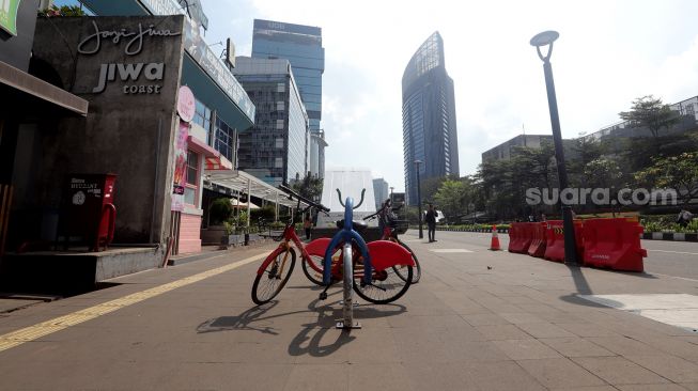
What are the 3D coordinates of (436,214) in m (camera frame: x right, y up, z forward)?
(3.59, -0.77, 13.76)

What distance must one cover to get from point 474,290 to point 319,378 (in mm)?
3434

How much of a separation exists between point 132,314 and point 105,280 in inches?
119

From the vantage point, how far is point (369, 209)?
11.4 metres

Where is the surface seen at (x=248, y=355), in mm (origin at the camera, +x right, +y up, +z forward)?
(-784, -1248, 2619)

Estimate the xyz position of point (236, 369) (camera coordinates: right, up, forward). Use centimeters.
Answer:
(-79, -122, 236)

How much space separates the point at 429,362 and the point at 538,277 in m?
4.59

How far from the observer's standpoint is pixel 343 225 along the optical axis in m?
3.88

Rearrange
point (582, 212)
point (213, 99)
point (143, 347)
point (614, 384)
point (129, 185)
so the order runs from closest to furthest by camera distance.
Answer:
point (614, 384) < point (143, 347) < point (129, 185) < point (213, 99) < point (582, 212)

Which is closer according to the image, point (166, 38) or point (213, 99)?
point (166, 38)

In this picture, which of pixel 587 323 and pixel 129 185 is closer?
pixel 587 323

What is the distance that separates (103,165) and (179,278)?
4065mm

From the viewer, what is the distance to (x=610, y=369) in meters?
2.28

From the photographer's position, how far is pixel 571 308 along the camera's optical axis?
3.89m

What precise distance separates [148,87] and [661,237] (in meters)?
22.5

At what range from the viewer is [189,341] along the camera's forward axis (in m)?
2.95

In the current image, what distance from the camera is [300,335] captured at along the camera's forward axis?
10.1 feet

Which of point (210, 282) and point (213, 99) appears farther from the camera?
point (213, 99)

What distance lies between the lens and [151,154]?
8242 millimetres

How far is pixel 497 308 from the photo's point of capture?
391 centimetres

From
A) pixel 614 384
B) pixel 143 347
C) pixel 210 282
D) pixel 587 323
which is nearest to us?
pixel 614 384

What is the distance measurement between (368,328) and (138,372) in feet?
6.24

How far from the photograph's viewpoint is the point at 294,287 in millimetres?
5426
